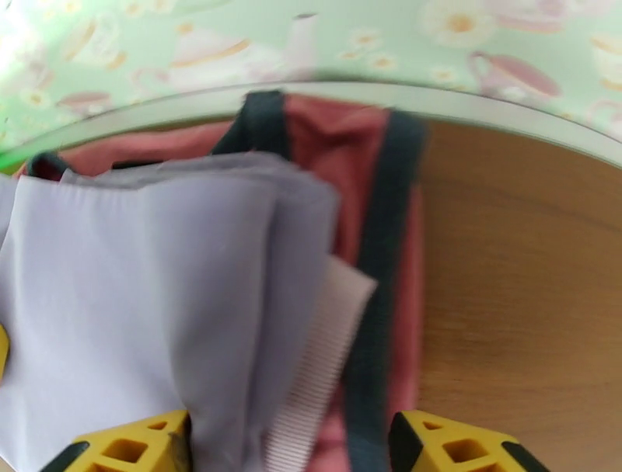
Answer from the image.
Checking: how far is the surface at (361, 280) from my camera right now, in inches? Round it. 4 inches
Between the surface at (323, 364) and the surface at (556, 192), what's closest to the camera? the surface at (323, 364)
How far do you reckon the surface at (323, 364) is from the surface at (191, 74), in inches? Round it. 8 inches
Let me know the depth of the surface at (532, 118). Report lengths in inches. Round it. 6 inches
